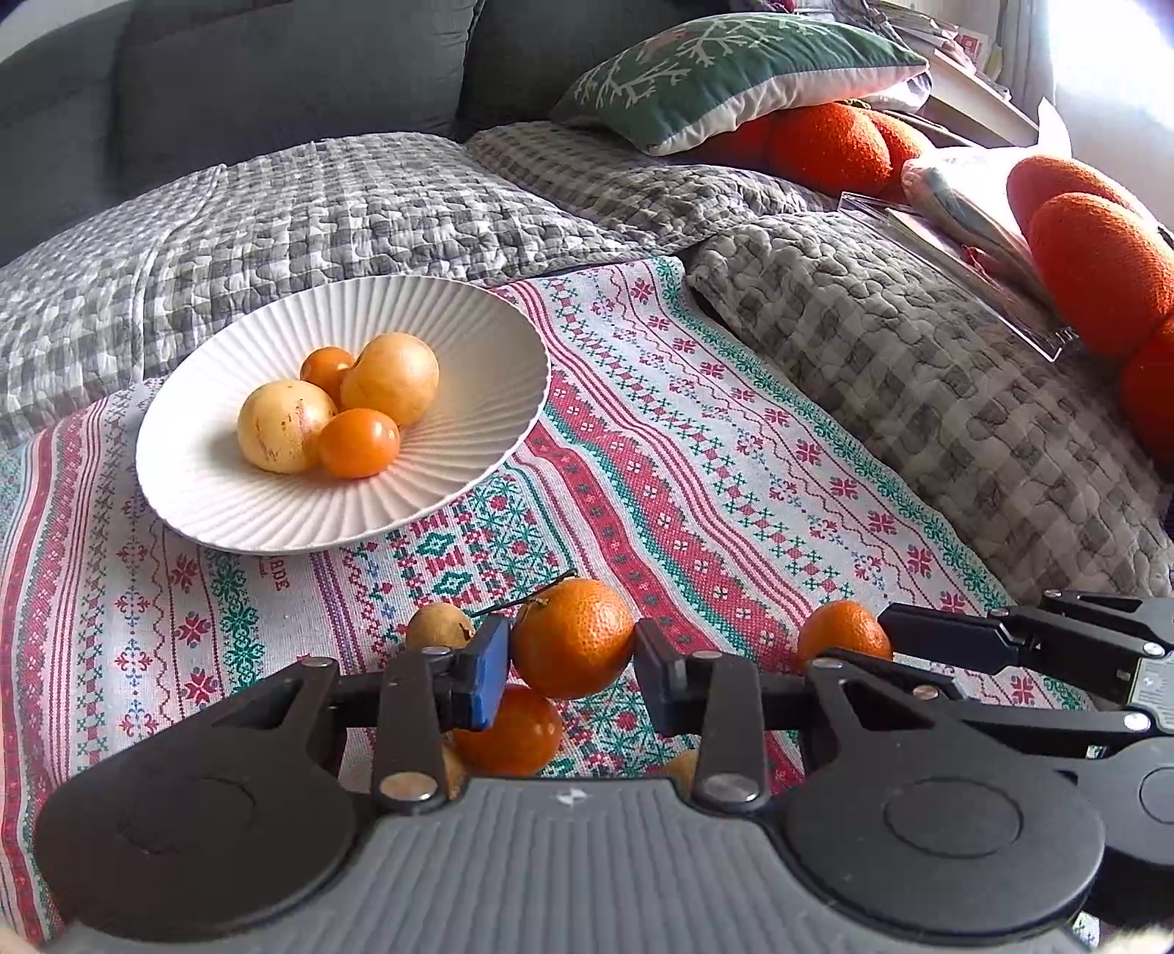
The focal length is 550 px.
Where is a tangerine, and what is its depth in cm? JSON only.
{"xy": [572, 641], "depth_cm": 14.0}
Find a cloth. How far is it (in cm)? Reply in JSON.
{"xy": [674, 472], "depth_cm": 25.0}
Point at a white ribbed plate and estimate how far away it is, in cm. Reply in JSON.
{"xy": [197, 481], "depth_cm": 20.8}
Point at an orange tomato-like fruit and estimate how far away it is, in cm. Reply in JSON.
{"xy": [360, 442], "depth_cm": 21.9}
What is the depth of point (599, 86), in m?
0.490
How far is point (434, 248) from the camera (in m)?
0.343
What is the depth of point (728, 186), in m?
0.394
